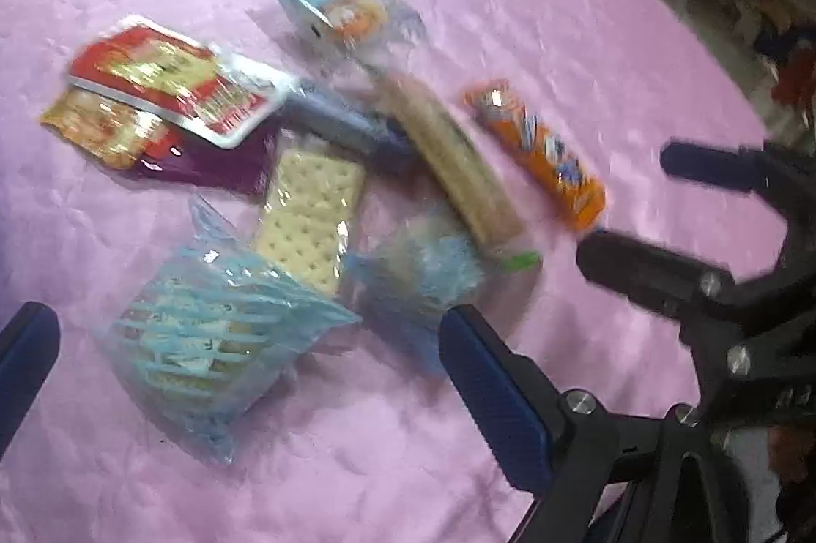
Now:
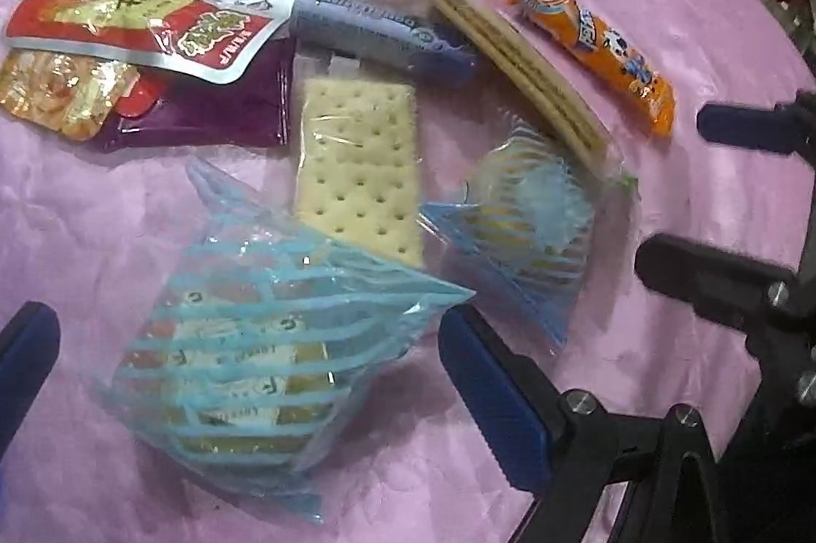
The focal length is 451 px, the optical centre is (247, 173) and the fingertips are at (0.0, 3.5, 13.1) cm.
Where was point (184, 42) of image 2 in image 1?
[201, 110]
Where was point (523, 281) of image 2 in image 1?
[411, 319]
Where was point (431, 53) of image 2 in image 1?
[380, 144]
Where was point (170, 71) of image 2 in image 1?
[187, 130]
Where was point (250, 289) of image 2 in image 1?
[209, 282]
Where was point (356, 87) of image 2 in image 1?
[319, 162]
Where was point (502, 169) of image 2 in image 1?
[412, 237]
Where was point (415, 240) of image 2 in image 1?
[335, 276]
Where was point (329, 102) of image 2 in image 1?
[296, 170]
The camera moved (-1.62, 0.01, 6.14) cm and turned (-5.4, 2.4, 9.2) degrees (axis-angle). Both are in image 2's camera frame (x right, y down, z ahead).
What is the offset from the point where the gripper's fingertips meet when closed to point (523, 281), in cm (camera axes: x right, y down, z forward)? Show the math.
Match in image 1: (411, 319)
Lens distortion: too large to triangulate
Estimated depth ≈ 11.4 cm
Right of the camera ≈ 8.3 cm
Down from the camera ≈ 3.2 cm
From the fingertips = (right, down, depth) − fingertips = (8.3, 3.2, 11.4) − (0.0, 3.5, 13.1) = (8.3, -0.3, -1.7) cm
Would the fingertips close on that exact spot? no
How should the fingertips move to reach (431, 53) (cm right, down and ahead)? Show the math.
Match in image 1: (380, 144)
Lens distortion: too large to triangulate
Estimated depth ≈ 15.2 cm
Right of the camera ≈ 6.8 cm
Down from the camera ≈ -4.4 cm
From the fingertips = (right, down, depth) − fingertips = (6.8, -4.4, 15.2) − (0.0, 3.5, 13.1) = (6.8, -7.9, 2.1) cm
Would the fingertips close on that exact spot? no
